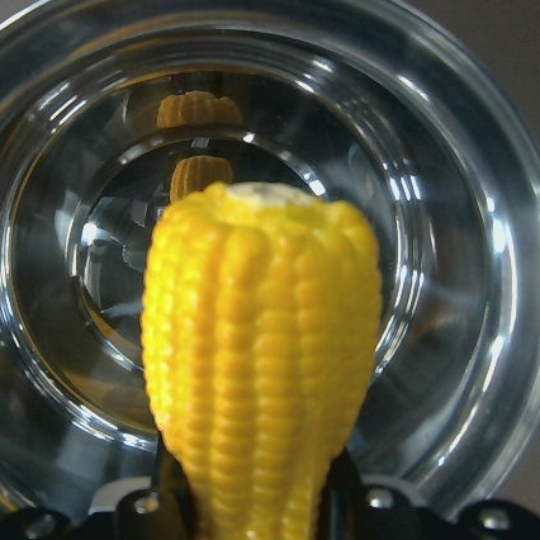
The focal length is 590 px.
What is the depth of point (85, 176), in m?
0.27
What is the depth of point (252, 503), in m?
0.12
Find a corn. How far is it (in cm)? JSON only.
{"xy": [261, 312], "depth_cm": 10.7}
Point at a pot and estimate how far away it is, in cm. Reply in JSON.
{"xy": [19, 198], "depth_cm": 26.1}
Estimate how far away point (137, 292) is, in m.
0.29
